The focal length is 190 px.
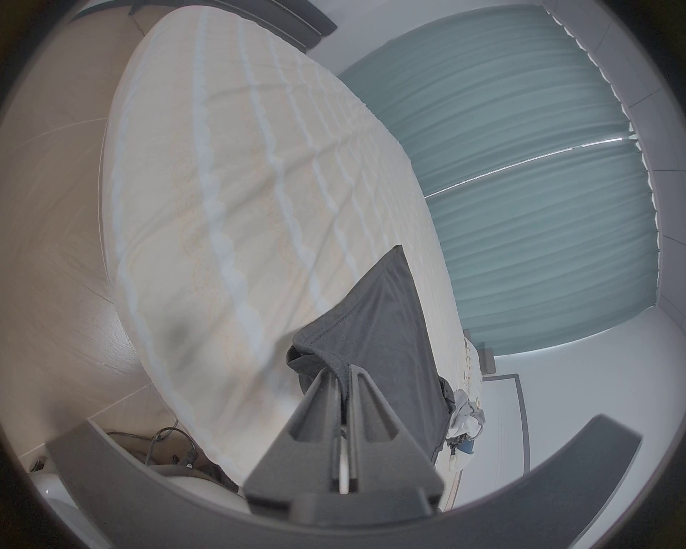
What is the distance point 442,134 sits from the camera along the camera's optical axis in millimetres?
1192

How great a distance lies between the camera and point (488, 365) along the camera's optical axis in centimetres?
136.5

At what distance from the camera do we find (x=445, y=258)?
1546 millimetres

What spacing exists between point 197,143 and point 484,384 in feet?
7.03

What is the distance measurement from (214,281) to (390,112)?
2.02 m

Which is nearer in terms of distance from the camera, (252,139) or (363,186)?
(252,139)

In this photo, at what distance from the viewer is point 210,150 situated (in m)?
0.12

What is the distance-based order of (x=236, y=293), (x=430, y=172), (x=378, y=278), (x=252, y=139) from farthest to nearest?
(x=430, y=172)
(x=378, y=278)
(x=252, y=139)
(x=236, y=293)

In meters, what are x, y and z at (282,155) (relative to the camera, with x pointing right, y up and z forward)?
(-0.066, 0.134, 0.181)

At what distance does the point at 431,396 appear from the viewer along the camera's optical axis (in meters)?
0.37

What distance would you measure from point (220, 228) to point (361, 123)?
559 mm

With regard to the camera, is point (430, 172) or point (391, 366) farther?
point (430, 172)

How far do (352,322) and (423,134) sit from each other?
5.841 ft

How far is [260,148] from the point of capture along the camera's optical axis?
15.9 cm

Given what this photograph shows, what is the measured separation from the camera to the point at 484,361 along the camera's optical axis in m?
1.40

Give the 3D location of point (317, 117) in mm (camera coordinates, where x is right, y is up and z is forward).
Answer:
(-43, 277, 265)

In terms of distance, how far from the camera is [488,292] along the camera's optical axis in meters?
1.43

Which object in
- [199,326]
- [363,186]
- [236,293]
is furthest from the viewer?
[363,186]

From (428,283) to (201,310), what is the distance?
24.43 inches

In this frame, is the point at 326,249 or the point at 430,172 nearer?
the point at 326,249

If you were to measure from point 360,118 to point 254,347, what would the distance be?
659 mm

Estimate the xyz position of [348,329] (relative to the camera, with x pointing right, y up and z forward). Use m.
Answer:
(0.008, -0.061, 0.204)

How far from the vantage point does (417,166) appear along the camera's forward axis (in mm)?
1401
